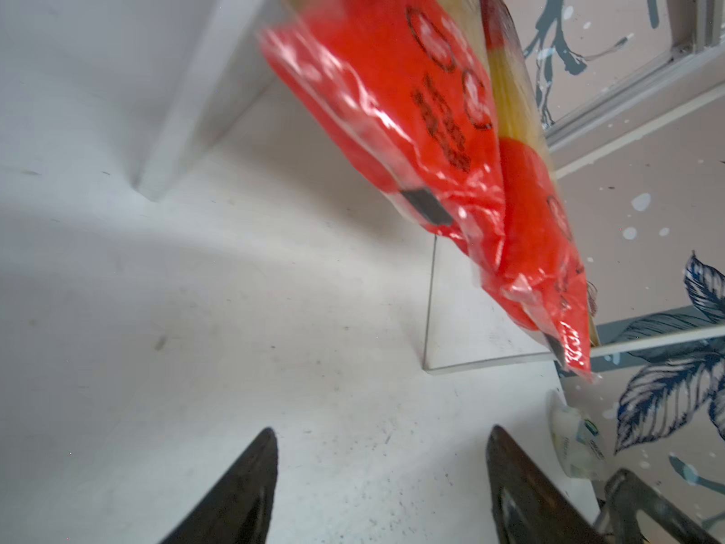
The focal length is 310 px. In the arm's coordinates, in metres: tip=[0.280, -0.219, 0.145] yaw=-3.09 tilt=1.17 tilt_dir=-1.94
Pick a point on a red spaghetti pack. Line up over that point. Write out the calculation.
Red spaghetti pack: at (384, 65)
Where the gripper would land: (214, 452)
Gap right in the picture ≈ -0.045 m, ignoring height (the point only appears right of the landing spot because of the viewpoint)
Gap up in the picture ≈ 0.073 m
Picture right, in the arm's axes = (cos(yaw), sin(yaw)) = (cos(-3.09), sin(-3.09)) = (-0.999, -0.052)
Picture up, in the arm's axes = (-sin(yaw), cos(yaw)) = (0.052, -0.999)
Move = gap right × picture right + gap up × picture up = -0.045 × (-0.999, -0.052) + 0.073 × (0.052, -0.999) = (0.049, -0.071) m
New position = tip + move = (0.280, -0.219) + (0.049, -0.071) = (0.329, -0.290) m
Length of the move = √(0.049² + (-0.071)²) = 0.086 m
Lined up before the move (within 0.02 m)? 0.086 ≥ 0.02, so no
